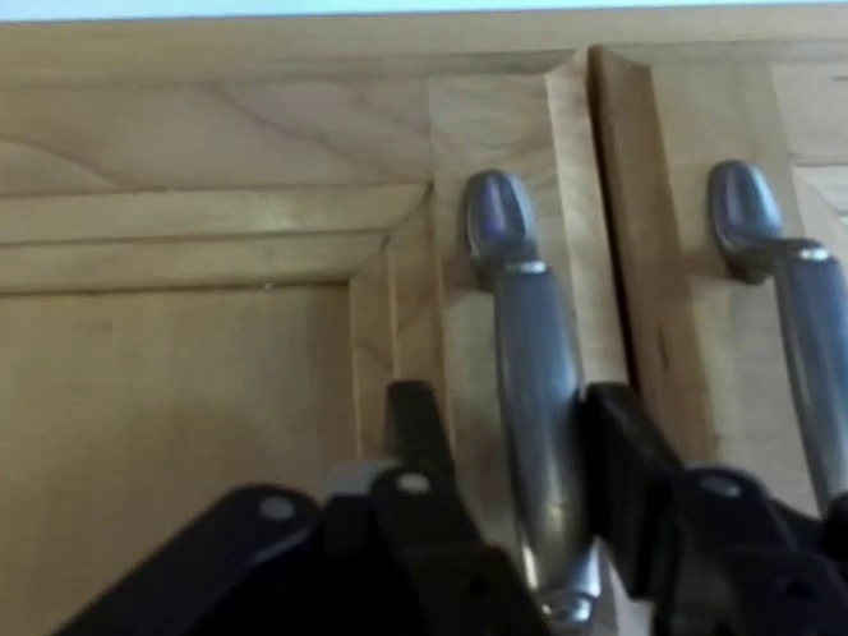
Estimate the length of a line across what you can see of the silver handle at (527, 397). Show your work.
Actual span ~ 1.4 cm
Edge pixels: (499, 403), (579, 388)
Span in pixels = sqrt((579 - 499)**2 + (403 - 388)**2) = 81 px
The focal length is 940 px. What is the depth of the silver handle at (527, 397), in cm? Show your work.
Distance from the camera = focal length * actual span / span in pixels = 940 * 1.4 / 81 = 16.2 cm
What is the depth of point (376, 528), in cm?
11.9
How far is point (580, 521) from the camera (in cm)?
16.1
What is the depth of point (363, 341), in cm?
20.2
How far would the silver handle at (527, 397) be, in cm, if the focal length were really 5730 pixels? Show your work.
Distance from the camera = focal length * actual span / span in pixels = 5730 * 1.4 / 81 = 99.0 cm
